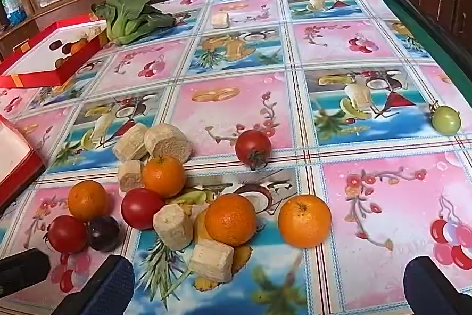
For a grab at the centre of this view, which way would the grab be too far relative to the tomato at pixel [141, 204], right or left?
right

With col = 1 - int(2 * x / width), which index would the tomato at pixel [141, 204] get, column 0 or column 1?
column 1

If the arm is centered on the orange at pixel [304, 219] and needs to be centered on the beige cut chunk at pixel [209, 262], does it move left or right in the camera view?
left

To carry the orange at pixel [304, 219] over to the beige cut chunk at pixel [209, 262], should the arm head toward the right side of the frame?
no

